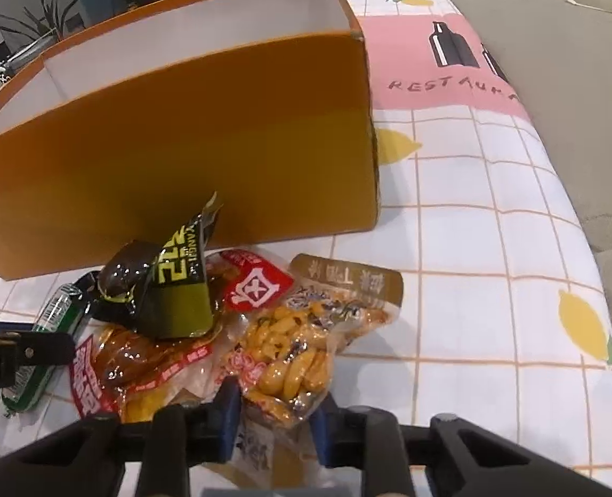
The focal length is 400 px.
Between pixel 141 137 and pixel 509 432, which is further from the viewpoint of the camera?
pixel 141 137

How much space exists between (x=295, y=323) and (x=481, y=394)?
0.090 metres

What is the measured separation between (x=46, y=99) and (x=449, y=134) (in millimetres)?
375

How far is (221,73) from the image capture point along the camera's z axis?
15.1 centimetres

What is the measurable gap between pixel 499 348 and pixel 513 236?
0.239ft

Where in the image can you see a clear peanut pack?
(294,357)

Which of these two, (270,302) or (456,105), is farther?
(456,105)

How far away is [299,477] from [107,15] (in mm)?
3176

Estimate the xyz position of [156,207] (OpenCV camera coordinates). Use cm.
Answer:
(-8.0, -2.4, 20.5)

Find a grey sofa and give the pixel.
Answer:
(603, 123)

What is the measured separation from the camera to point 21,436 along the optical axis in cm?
16.6

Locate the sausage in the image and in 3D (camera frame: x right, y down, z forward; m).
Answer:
(56,315), at (-0.135, 0.033, 0.185)

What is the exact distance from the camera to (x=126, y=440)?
7.9cm

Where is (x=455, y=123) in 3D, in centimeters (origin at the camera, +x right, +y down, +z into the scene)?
(11.5, -9.8, 28.3)

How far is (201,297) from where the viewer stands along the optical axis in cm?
16.9

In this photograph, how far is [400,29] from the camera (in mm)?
444

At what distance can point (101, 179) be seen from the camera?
187mm

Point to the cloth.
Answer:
(469,256)

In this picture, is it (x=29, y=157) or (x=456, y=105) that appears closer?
(x=29, y=157)

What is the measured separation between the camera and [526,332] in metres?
0.169

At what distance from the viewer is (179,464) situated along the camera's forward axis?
0.063 metres
